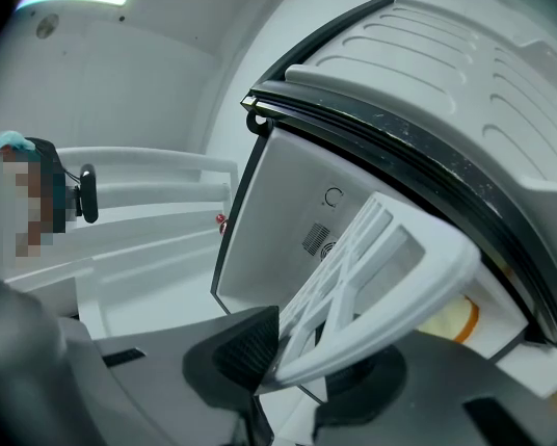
In camera coordinates, the point at (369, 143) has a depth of 99 millimeters.
From the camera, the point at (178, 178) is more distant than the point at (197, 277) by 485 millimeters.
Seen from the camera, the point at (301, 270) lies at a depth of 441 millimeters.
The segment joining the fridge at pixel (309, 230) and the point at (301, 270) has a length of 125 millimeters.
